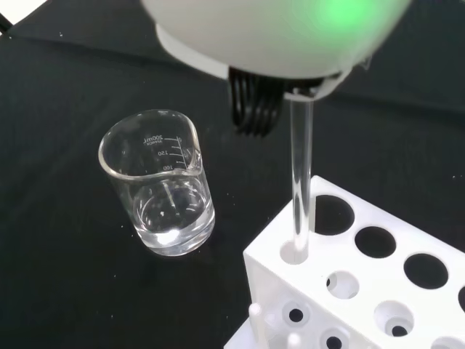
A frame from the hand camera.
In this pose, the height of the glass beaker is 10 centimetres.
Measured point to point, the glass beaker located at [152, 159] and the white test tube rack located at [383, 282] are 20 centimetres apart.
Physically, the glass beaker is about 11 centimetres in length.
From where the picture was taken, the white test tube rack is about 23 centimetres away.
